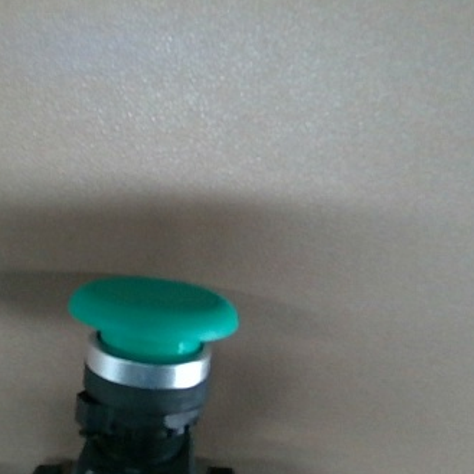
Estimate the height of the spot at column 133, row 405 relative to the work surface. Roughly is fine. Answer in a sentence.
Its height is 0.03m.
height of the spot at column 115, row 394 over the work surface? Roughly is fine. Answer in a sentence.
Its height is 0.03m.
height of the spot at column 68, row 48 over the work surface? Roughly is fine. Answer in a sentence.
Its height is 0.00m.
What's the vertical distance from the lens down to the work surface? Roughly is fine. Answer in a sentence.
It's 0.14m up.
